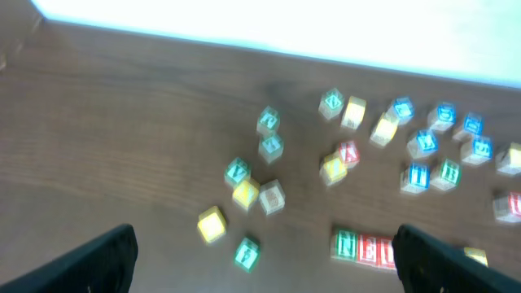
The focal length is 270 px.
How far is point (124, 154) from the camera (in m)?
0.445
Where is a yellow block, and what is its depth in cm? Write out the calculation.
Pixel: (247, 190)
Edge pixels: (237, 185), (255, 199)
Size in pixels = √((255 − 237)² + (199 − 185)²) = 23 px
Physical size ≈ 3.4 cm
Depth = focal length × physical size ÷ size in pixels = 270 × 3.4 ÷ 23 = 39.9 cm
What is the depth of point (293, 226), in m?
0.404
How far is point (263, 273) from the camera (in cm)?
37.5
